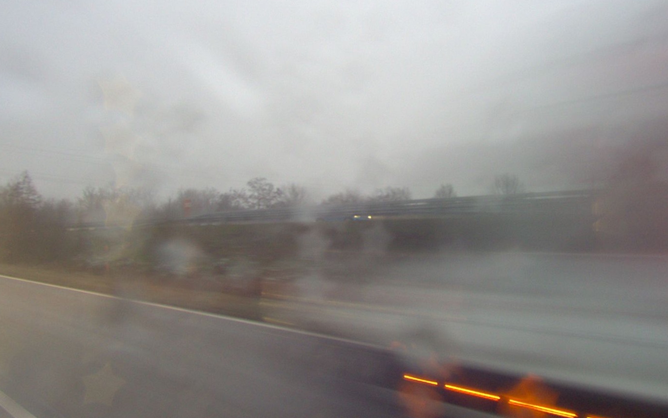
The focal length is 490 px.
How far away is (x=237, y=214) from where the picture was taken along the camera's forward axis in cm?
3062

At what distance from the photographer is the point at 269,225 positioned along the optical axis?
91.7 feet

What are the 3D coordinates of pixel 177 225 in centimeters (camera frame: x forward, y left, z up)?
(3631, 1162, -122)

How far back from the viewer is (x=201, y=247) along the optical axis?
2980 cm

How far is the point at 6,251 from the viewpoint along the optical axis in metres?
38.4

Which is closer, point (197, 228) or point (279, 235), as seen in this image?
point (279, 235)

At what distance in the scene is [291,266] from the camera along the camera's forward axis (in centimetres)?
2270

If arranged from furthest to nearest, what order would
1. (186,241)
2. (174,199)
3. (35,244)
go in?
1. (35,244)
2. (174,199)
3. (186,241)

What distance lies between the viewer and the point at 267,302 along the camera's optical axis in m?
13.1

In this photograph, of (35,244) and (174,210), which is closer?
(174,210)

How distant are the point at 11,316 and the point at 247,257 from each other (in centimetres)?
1629

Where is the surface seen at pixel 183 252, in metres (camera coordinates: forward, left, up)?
(30.60, 9.48, -2.65)

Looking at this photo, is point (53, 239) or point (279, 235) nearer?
point (279, 235)

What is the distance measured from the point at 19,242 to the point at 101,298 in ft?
113

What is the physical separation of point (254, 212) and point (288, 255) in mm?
6690

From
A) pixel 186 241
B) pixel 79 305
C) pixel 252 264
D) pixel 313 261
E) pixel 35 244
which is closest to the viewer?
pixel 79 305

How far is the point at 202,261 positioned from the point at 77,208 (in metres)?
21.5

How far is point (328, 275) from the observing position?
20.7 meters

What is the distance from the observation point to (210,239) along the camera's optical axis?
1192 inches

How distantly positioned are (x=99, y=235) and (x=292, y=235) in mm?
29694

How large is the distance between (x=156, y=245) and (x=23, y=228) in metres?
14.3

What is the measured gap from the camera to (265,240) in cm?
2634

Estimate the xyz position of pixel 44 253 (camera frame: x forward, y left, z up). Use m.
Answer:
(40.21, 23.74, -3.53)
